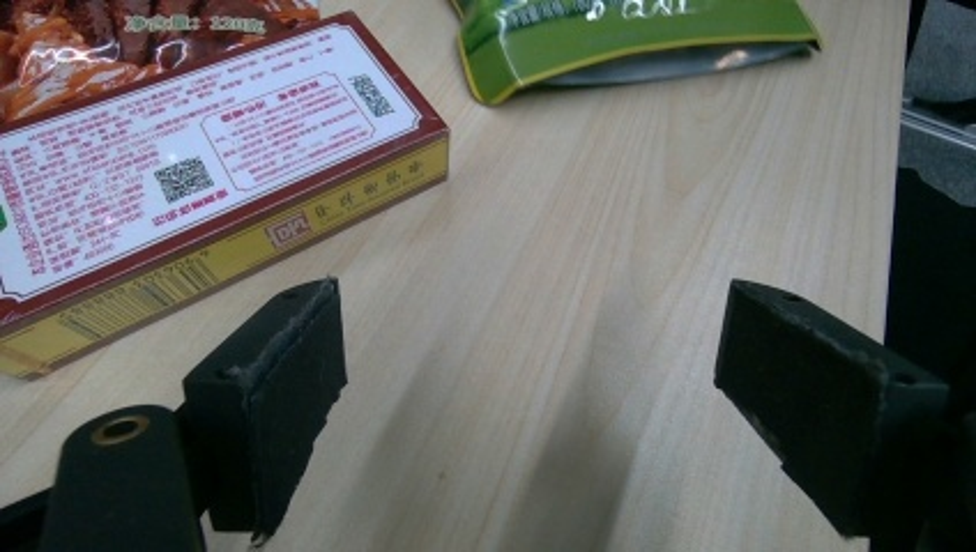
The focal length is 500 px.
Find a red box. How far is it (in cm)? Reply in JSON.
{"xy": [173, 196], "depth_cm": 12.1}
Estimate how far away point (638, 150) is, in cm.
17.0
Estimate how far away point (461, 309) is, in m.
0.139
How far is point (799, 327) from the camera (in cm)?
7.4
